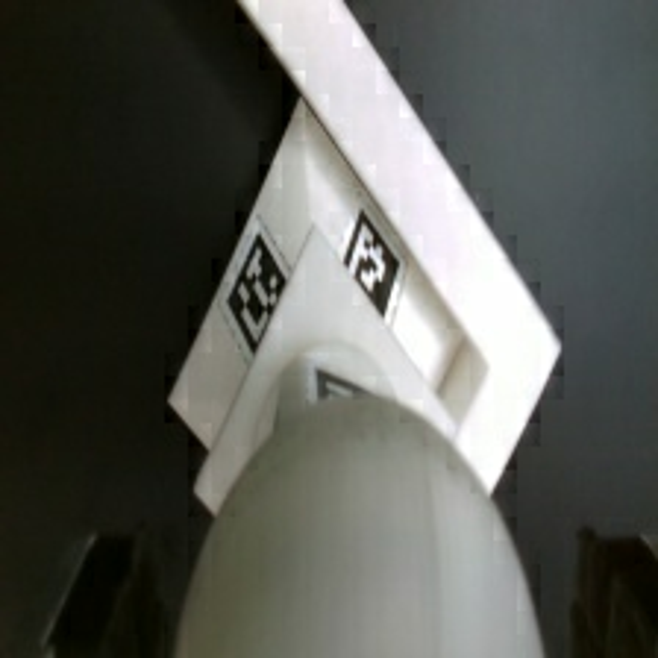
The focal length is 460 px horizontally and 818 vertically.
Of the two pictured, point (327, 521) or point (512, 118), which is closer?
point (327, 521)

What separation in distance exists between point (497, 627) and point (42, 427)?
19.2cm

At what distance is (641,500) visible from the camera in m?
0.220

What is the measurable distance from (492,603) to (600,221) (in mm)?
173

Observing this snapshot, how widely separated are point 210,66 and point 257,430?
9.0cm

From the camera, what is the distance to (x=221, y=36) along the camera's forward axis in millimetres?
178

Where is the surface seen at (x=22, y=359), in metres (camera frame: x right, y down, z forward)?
(-0.125, 0.008, 0.187)

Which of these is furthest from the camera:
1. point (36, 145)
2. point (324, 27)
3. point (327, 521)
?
point (36, 145)

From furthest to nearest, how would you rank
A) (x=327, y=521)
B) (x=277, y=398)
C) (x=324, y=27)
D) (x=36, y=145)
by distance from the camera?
(x=36, y=145) → (x=324, y=27) → (x=277, y=398) → (x=327, y=521)

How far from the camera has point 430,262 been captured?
0.165 m

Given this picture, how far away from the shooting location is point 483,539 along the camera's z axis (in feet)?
0.214

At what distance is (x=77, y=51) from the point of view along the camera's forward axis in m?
0.174

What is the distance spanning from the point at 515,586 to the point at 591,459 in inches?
6.85

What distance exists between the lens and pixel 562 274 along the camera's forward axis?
20.2 centimetres

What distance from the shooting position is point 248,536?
6.5 centimetres

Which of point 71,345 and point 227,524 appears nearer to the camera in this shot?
point 227,524

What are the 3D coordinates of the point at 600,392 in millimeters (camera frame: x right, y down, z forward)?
(121, 17, 211)

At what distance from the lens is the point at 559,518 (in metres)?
0.217

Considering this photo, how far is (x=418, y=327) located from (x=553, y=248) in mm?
66

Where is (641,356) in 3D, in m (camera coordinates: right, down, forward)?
(0.139, 0.008, 0.210)

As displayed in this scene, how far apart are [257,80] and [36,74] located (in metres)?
0.082

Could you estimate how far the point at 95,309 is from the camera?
0.613 feet

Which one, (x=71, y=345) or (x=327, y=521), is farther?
(x=71, y=345)
